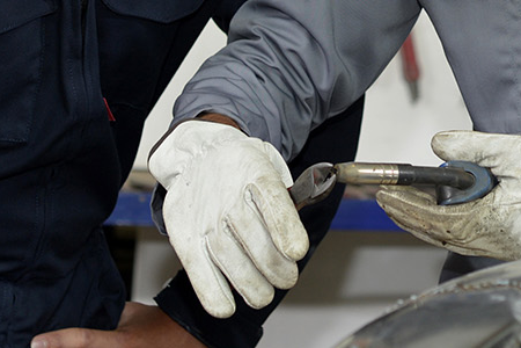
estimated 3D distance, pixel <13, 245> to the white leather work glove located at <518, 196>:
0.6 m
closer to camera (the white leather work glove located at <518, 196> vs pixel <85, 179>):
the white leather work glove located at <518, 196>
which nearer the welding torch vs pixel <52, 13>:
the welding torch
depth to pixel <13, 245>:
1.7 m
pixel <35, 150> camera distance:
1.7 m
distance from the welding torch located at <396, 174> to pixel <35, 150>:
0.5 m
